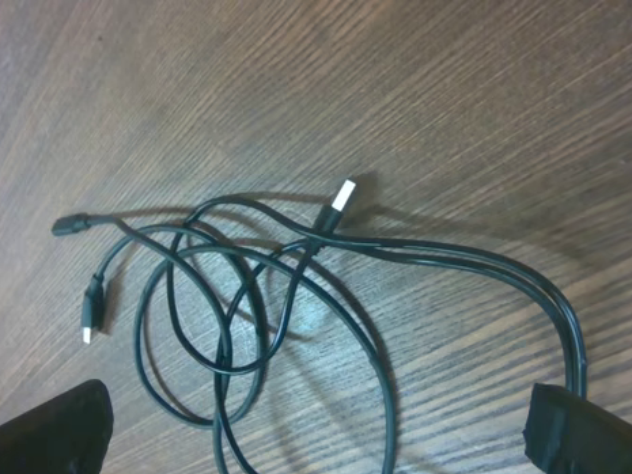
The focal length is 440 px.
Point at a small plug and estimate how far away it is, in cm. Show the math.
Location: (93, 298)
Opposite edges: (93, 275), (93, 329)
Size in pixels = 329 - 275 = 54 px
Actual size ≈ 3.5 cm
Distance = focal length * actual size / size in pixels = 440 * 3.5 / 54 = 28.5 cm
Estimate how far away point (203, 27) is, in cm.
21.3
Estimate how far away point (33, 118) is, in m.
0.303
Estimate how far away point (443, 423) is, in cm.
17.3
